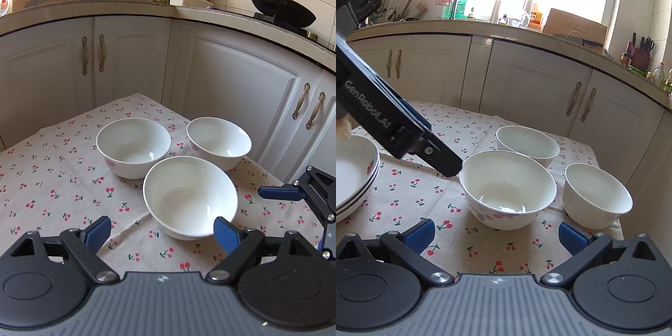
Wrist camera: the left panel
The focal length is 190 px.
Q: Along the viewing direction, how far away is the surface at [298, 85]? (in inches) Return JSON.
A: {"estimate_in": 19}
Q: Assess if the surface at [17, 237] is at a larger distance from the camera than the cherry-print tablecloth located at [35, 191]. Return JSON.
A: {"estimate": false}
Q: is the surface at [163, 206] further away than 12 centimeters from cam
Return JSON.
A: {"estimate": true}
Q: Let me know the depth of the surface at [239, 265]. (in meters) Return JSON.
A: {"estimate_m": 0.06}
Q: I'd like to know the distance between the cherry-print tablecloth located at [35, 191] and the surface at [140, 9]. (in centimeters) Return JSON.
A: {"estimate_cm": 64}
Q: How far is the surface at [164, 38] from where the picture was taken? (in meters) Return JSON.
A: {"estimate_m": 0.71}
